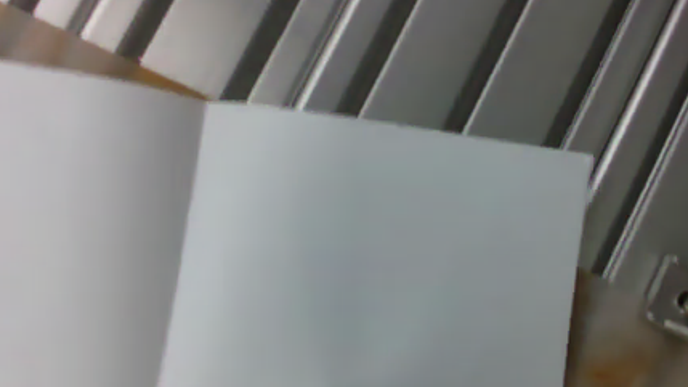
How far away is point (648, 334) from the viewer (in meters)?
0.288

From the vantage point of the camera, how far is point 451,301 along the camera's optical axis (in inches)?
10.84

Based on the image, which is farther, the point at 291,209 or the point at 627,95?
the point at 627,95

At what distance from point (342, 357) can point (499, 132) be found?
10.6 centimetres

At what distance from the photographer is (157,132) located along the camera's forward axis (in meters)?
0.264

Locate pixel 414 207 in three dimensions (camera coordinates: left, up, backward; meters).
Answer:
(-0.027, -0.006, -0.276)

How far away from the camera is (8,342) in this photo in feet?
0.828

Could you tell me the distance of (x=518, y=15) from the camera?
0.289 metres

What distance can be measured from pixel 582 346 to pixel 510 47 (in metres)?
0.121

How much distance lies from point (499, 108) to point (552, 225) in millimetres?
51

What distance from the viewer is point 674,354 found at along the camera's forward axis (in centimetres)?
28.9

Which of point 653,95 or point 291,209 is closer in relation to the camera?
point 291,209

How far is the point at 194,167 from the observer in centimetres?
26.5

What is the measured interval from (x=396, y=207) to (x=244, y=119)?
2.59 inches

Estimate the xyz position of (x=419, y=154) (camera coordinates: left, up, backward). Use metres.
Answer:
(-0.029, 0.015, -0.278)

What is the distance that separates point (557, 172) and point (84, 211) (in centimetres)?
17.9

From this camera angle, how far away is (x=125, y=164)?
10.29 inches

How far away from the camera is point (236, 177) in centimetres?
26.7

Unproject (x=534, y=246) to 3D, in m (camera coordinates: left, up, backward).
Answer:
(-0.075, -0.021, -0.282)

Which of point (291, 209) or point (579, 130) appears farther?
point (579, 130)

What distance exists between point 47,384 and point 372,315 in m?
0.117
